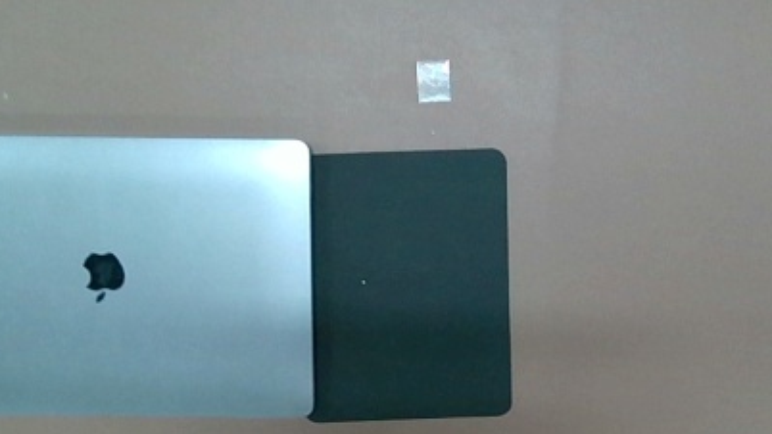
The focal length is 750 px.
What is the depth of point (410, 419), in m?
0.58
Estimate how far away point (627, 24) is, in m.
0.55
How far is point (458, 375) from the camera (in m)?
0.58
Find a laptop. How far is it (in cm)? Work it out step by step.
Position in the image: (125, 277)
Opposite edges: (102, 139), (102, 413)
Size in the image = 413 - 139 = 274 px
True size ≈ 20.7 cm
Depth = focal length · true size / size in the image = 750 · 20.7 / 274 = 56.7 cm
